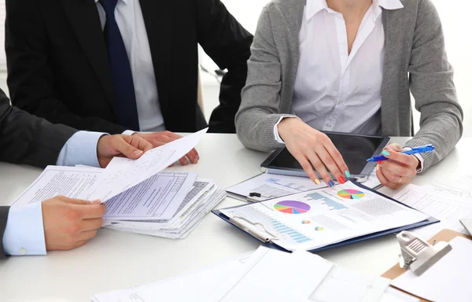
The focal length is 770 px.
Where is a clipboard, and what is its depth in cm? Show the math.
Location: (341, 243)
Edges: (213, 213), (438, 221)
Apparent span = √((438 − 213)² + (221 − 213)²) = 225 px
Actual span ≈ 35.7 cm
Depth = focal length × actual span / apparent span = 770 × 35.7 / 225 = 122.2 cm
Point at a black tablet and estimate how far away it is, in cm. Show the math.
Location: (347, 149)
Edges: (260, 165), (388, 143)
Apparent span = √((388 − 260)² + (165 − 143)²) = 130 px
Actual span ≈ 25.1 cm
Depth = focal length × actual span / apparent span = 770 × 25.1 / 130 = 148.7 cm
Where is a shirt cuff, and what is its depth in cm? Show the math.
Location: (80, 149)
Edges: (57, 164), (106, 134)
Apparent span = √((106 − 57)² + (164 − 134)²) = 57 px
Actual span ≈ 11.2 cm
Depth = focal length × actual span / apparent span = 770 × 11.2 / 57 = 151.3 cm
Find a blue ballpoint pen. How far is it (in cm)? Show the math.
Location: (406, 152)
Edges: (367, 160), (433, 147)
Apparent span = √((433 − 367)² + (160 − 147)²) = 67 px
Actual span ≈ 12.1 cm
Depth = focal length × actual span / apparent span = 770 × 12.1 / 67 = 139.1 cm
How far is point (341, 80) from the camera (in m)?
1.697
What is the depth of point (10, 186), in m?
1.422
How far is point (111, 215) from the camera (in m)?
1.252
